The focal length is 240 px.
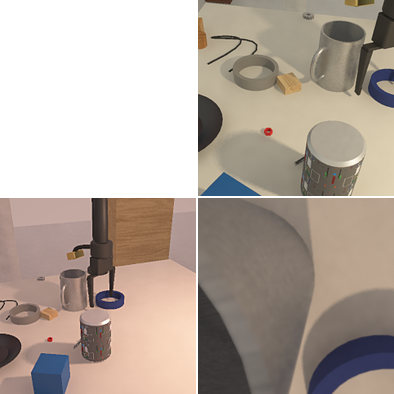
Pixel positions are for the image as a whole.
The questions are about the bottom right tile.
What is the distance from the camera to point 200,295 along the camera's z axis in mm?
153

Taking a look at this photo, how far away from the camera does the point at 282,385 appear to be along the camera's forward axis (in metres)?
0.042

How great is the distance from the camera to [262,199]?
0.138 metres

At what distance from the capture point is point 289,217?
0.455 ft

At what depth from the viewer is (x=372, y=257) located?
13.8 cm

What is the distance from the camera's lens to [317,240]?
0.458 feet

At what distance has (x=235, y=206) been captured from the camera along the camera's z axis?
6.2cm

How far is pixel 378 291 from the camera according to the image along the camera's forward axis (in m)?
0.142

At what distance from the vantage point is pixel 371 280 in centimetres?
14.1
